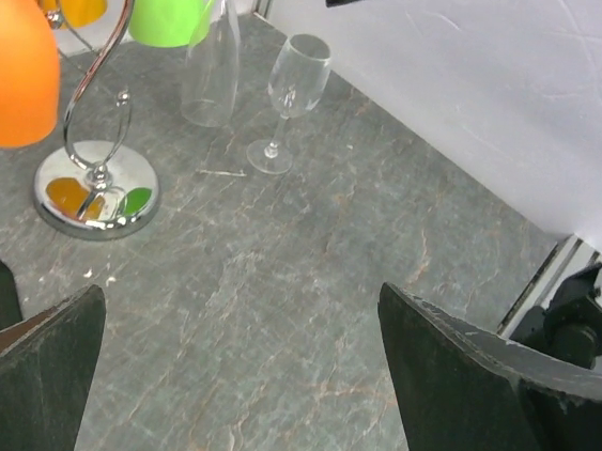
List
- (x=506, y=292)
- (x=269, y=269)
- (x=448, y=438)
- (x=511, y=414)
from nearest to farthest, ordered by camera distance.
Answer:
1. (x=511, y=414)
2. (x=448, y=438)
3. (x=269, y=269)
4. (x=506, y=292)

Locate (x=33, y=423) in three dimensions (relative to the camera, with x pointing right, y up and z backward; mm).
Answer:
(-56, -42, -90)

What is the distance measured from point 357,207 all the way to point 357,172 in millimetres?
75

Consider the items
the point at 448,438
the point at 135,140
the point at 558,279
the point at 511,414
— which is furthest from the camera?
the point at 558,279

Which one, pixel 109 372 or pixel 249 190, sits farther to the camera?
pixel 249 190

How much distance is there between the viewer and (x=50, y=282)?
44.6 centimetres

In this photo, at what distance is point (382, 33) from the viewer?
2.772 feet

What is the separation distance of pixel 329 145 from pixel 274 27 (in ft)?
1.13

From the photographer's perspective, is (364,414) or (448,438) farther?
(364,414)

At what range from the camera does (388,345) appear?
0.14m

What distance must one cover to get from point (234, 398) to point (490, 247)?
454 mm

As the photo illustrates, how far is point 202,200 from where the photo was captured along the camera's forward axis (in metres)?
0.58

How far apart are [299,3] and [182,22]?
1.766ft

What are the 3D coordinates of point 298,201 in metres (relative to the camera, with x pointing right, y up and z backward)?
(-0.005, 0.033, -0.637)

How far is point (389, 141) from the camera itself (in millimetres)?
799

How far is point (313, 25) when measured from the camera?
923 millimetres

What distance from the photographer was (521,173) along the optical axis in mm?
796

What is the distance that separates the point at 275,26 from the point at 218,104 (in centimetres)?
38.3

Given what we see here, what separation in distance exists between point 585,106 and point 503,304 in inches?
12.26

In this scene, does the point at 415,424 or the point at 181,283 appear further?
the point at 181,283

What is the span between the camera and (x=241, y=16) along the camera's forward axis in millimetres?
914

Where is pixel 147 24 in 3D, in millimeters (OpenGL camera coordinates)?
(-154, 201, -450)

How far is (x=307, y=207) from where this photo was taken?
63.6cm
